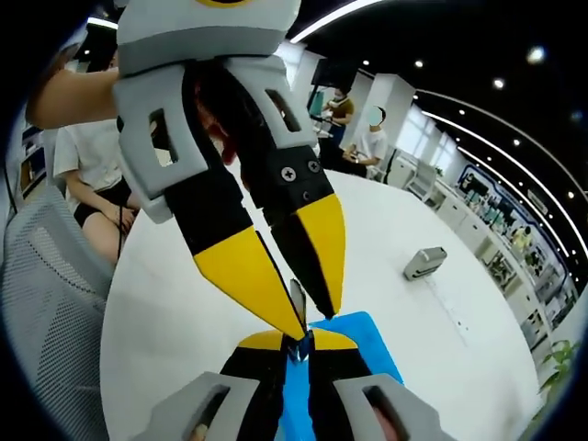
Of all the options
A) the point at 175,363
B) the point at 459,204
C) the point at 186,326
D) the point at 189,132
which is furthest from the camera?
the point at 459,204

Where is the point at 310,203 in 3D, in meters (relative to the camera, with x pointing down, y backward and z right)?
(-0.011, -0.070, 0.005)

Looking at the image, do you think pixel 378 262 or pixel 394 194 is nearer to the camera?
pixel 378 262

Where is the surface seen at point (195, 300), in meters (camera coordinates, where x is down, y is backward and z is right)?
(0.081, -0.200, -0.121)

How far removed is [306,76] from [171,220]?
14.155 feet

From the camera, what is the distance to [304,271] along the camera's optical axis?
80 mm

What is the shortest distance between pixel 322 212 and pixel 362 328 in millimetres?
177

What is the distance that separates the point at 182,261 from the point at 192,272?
2.5 cm

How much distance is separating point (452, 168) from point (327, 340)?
20.479ft

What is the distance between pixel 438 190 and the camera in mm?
2095

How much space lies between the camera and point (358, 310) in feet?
0.851

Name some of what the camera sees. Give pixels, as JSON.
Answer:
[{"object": "tweezers", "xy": [298, 299]}]

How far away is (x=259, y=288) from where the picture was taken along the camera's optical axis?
0.202 ft

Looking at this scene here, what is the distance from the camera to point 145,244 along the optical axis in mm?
229

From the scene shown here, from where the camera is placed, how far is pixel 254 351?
0.073 m

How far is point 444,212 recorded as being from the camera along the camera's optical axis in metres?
1.959

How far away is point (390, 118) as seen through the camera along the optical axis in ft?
9.436

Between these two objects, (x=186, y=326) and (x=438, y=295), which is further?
(x=438, y=295)
